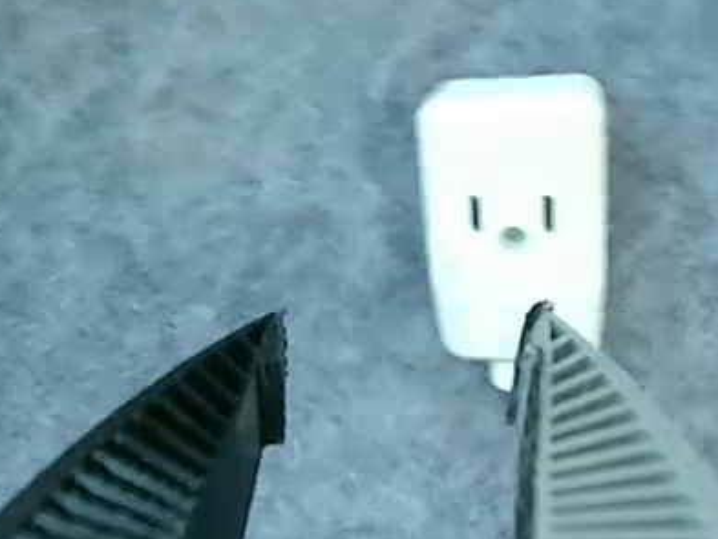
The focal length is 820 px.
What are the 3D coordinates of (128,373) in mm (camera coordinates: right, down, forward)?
(-55, 25, 198)

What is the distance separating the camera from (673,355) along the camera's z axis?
0.161m

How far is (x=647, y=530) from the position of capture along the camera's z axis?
0.086 m

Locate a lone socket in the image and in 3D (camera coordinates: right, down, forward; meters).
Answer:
(514, 211), at (0.027, -0.010, 0.142)

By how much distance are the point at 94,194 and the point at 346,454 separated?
8.1 cm

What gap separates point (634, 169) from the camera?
151 mm

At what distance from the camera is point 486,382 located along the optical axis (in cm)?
17.3

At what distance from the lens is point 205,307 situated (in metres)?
0.185

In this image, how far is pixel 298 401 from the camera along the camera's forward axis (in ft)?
0.615

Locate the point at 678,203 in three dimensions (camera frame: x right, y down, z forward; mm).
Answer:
(57, -12, 151)

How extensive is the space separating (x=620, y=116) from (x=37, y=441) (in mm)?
162

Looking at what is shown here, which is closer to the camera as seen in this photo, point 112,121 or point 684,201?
point 684,201

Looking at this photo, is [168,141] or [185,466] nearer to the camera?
[185,466]

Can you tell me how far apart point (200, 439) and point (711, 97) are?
0.339 feet

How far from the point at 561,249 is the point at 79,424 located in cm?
13.1

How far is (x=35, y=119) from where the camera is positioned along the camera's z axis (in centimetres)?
17.9

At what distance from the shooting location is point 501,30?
14.8cm

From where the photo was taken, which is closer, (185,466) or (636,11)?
(185,466)
